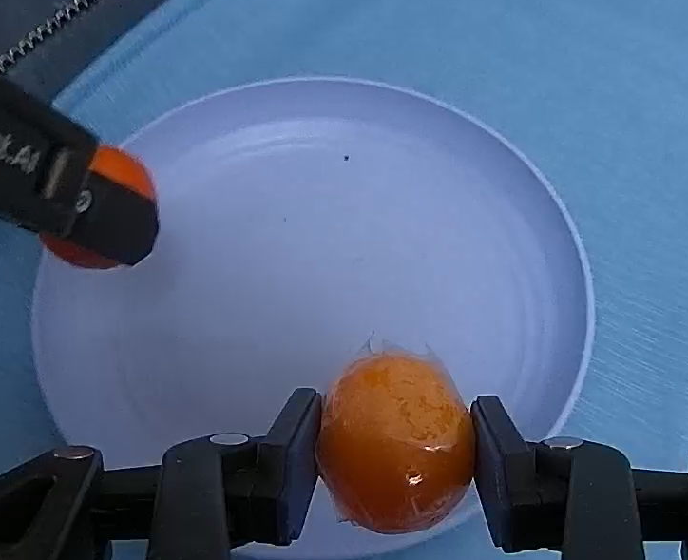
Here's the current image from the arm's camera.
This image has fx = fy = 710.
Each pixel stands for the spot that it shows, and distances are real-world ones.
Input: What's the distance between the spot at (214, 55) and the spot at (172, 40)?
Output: About 23 mm.
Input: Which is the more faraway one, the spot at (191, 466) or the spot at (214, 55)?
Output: The spot at (214, 55).
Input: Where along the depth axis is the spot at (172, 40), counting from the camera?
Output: About 332 mm.
